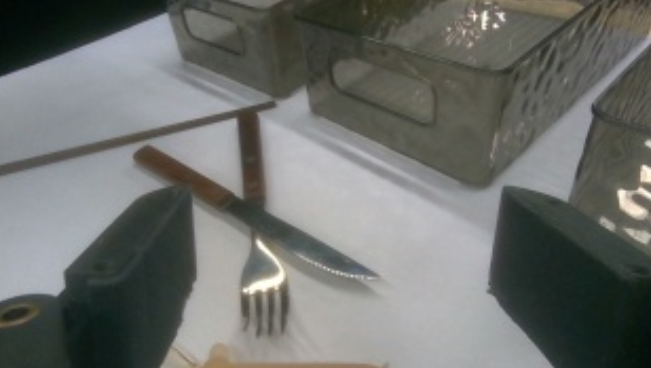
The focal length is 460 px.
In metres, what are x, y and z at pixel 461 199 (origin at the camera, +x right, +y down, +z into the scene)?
(0.079, 0.009, 0.271)

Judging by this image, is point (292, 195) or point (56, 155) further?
point (56, 155)

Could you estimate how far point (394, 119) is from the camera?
0.29 metres

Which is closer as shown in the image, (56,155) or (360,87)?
(360,87)

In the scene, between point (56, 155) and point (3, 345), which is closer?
point (3, 345)

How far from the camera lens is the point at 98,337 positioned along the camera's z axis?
2.63 inches

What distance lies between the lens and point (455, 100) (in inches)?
9.75

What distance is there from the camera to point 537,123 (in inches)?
11.41

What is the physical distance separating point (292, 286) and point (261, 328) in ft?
0.09

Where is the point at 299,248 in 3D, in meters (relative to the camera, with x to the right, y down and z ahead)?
(-0.014, 0.034, 0.244)

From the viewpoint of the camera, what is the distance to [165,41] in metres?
0.49

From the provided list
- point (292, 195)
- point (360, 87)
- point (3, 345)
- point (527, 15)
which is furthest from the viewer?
point (527, 15)

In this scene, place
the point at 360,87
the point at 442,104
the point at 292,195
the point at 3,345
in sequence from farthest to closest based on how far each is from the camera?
the point at 360,87 > the point at 292,195 > the point at 442,104 > the point at 3,345

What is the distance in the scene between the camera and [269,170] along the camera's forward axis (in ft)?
1.01

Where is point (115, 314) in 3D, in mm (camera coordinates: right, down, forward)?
(-31, 19, 66)

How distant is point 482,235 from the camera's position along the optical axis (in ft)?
0.82

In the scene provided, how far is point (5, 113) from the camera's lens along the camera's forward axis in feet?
1.34

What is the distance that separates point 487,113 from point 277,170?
13.6 cm

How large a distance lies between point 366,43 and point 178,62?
25.1 cm

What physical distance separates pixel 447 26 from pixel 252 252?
0.31 meters

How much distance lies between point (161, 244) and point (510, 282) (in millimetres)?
69

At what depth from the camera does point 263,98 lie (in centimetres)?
38.2

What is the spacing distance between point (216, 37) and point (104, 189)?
6.31 inches
